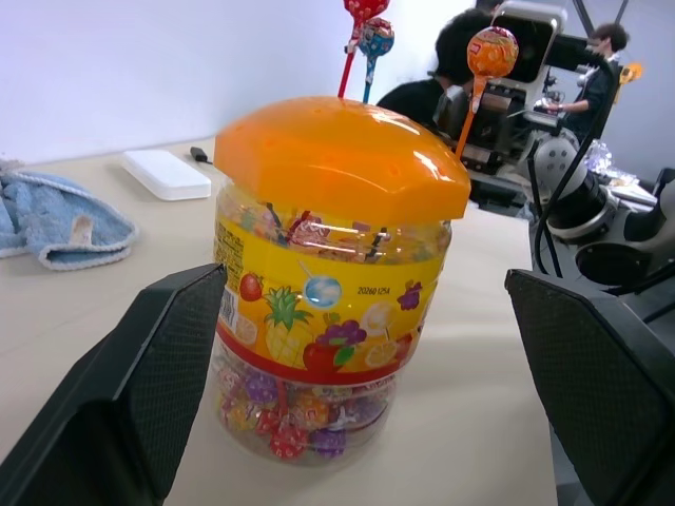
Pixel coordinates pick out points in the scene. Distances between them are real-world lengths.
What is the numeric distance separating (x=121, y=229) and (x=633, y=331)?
0.471 m

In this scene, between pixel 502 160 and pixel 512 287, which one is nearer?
pixel 512 287

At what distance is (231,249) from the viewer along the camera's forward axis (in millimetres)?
197

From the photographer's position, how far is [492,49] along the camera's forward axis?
0.218 m

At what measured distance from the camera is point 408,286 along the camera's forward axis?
0.200 m

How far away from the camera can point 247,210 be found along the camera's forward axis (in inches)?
7.38

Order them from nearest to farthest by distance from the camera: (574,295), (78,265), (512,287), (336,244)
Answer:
(574,295), (512,287), (336,244), (78,265)

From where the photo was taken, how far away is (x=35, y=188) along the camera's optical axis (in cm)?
45.2

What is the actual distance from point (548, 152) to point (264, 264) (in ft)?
0.876

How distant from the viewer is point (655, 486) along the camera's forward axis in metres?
0.060

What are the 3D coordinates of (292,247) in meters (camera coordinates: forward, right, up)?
(0.183, -0.019, 0.003)

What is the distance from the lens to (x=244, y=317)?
0.205 meters

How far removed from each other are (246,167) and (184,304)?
0.115 meters

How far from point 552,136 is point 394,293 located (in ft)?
0.734

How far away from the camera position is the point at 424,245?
7.83 inches

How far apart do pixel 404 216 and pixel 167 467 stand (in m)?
0.135

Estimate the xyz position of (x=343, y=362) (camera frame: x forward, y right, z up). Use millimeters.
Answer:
(207, 4, -54)

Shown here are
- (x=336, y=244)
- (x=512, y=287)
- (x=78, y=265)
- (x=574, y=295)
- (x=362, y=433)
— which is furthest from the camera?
(x=78, y=265)

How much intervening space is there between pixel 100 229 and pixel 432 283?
368 mm

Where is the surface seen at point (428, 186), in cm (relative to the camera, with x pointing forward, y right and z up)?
(18.0, 4.0, 2.9)

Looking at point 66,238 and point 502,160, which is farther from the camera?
point 66,238

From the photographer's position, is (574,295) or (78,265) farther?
(78,265)

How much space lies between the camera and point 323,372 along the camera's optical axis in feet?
0.680
